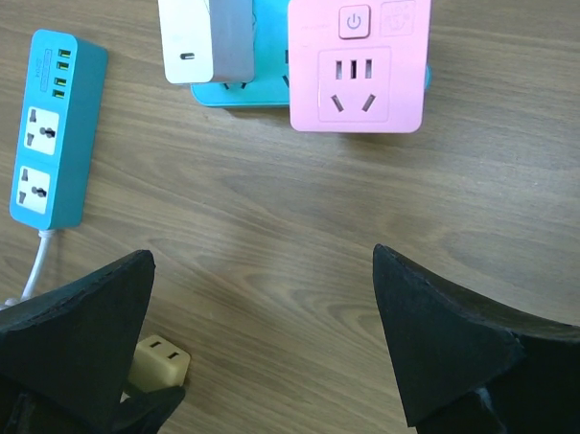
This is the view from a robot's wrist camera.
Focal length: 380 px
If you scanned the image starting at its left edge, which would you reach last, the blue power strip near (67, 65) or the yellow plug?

the yellow plug

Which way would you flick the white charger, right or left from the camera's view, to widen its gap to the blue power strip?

right

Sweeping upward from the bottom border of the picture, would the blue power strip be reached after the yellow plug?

yes

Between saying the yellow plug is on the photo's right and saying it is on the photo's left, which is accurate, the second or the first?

the second

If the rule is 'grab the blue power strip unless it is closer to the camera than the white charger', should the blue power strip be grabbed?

yes

